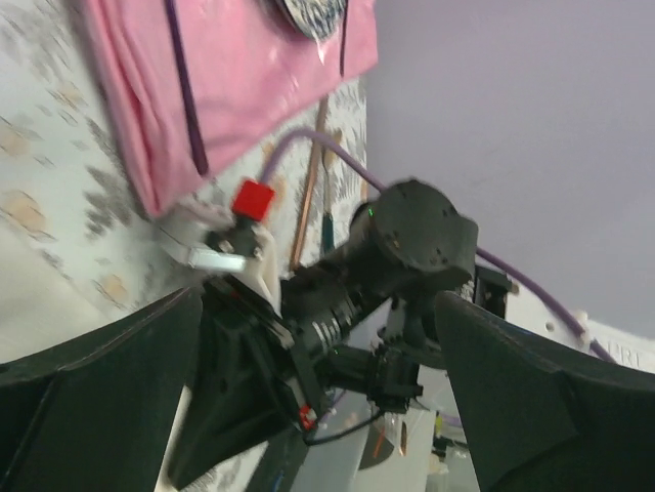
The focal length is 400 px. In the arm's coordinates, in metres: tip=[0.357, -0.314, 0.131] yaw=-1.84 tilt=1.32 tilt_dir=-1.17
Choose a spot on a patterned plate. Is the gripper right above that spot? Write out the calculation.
Patterned plate: at (317, 17)
Spot straight below the gripper: (85, 269)
Offset right in the image: about 0.246 m
Offset up in the image: about 0.172 m
Image right, in the arm's axes = (cos(yaw), sin(yaw)) = (cos(-1.84), sin(-1.84)) = (-0.266, -0.964)
Image up, in the arm's axes = (-sin(yaw), cos(yaw)) = (0.964, -0.266)
Move = offset right * image right + offset up * image up = 0.246 * (-0.266, -0.964) + 0.172 * (0.964, -0.266) = (0.100, -0.283) m
Target = tip + move = (0.357, -0.314) + (0.100, -0.283) = (0.457, -0.597) m
Distance to move = sqrt(0.100^2 + (-0.283)^2) = 0.300 m
Lined up (within 0.02 m)? 0.300 >= 0.02, so no
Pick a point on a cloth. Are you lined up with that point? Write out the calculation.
Cloth: at (256, 72)
Spot straight below the gripper: (85, 269)
Offset right in the image: about 0.153 m
Offset up in the image: about 0.110 m
Image right, in the arm's axes = (cos(yaw), sin(yaw)) = (cos(-1.84), sin(-1.84)) = (-0.266, -0.964)
Image up, in the arm's axes = (-sin(yaw), cos(yaw)) = (0.964, -0.266)
Move = offset right * image right + offset up * image up = 0.153 * (-0.266, -0.964) + 0.110 * (0.964, -0.266) = (0.065, -0.177) m
Target = tip + move = (0.357, -0.314) + (0.065, -0.177) = (0.422, -0.491) m
Distance to move = sqrt(0.065^2 + (-0.177)^2) = 0.189 m
Lined up (within 0.02 m)? 0.189 >= 0.02, so no
